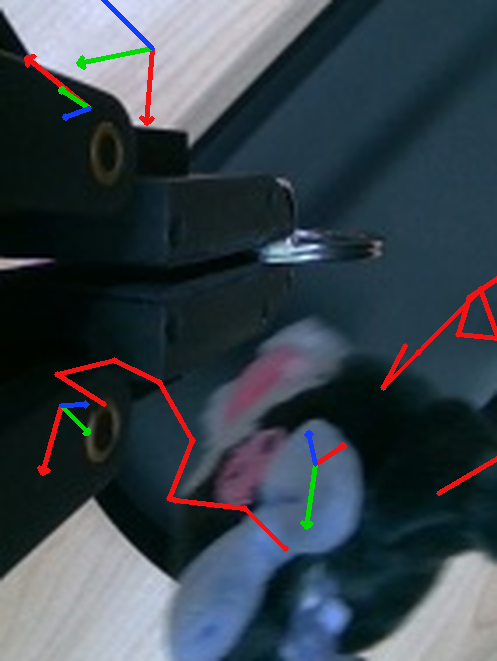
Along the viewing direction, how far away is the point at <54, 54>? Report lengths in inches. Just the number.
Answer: 10.6
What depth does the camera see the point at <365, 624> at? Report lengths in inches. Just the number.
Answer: 5.8
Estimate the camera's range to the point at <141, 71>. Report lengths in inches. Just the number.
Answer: 10.7
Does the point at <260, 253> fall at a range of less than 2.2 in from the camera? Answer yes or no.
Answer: no
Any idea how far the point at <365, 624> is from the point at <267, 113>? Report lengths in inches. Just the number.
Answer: 7.2
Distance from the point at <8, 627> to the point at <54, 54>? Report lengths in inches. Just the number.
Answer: 8.2
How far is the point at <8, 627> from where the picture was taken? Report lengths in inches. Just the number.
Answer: 11.7
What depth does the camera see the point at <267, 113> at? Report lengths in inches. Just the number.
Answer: 10.8
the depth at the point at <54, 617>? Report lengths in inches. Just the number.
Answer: 11.7
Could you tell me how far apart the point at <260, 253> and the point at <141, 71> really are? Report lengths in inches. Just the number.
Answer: 7.4
